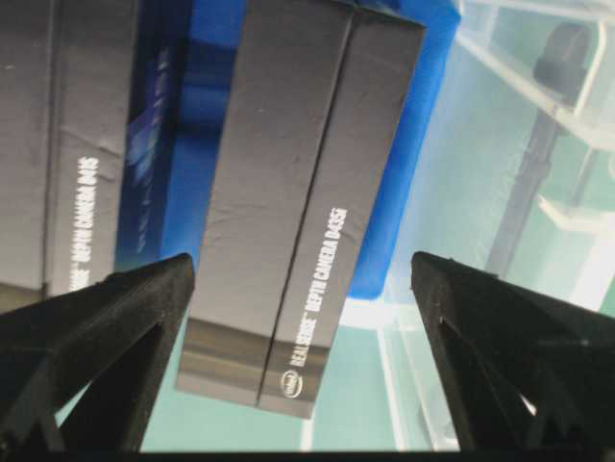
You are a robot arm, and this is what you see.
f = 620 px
From the camera, how far is the point at <339, 266>?

8.2 inches

distance from camera to the point at <245, 86>?

7.3 inches

So how far is the point at <547, 440> from the point at <380, 56>?

4.7 inches

